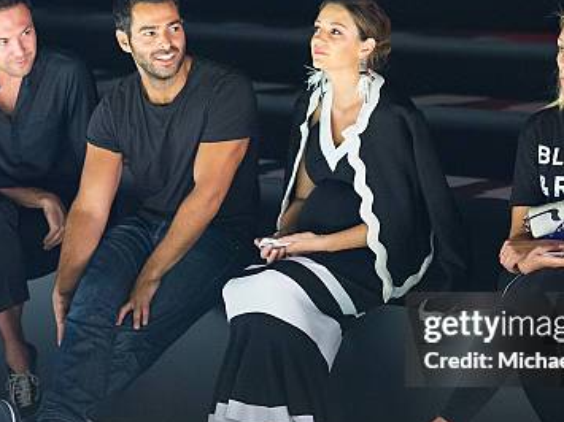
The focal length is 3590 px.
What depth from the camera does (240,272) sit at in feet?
28.1

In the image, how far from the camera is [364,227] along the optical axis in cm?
826

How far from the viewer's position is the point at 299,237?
827cm

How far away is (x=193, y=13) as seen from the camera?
1306cm

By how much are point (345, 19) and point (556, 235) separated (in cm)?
77

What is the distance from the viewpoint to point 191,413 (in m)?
8.83

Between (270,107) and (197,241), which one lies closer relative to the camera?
(197,241)

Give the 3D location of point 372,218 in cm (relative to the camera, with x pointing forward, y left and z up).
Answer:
(824, -21, -2)

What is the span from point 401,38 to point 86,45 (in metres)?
1.30

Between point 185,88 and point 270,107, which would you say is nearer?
point 185,88

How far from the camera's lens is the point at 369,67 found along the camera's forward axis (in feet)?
27.4

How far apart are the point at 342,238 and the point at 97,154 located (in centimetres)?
74

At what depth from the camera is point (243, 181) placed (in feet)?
28.4

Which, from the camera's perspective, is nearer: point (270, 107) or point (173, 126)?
point (173, 126)

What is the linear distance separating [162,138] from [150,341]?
50cm

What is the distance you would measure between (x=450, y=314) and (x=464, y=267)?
0.42 feet

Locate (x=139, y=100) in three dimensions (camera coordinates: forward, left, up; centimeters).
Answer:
(859, 34, 26)

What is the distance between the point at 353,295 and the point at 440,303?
0.20m

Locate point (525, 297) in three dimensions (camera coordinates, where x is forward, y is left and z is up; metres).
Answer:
(7.80, -0.53, -0.19)

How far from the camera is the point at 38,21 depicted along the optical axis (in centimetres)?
1285

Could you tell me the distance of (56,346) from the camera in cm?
915
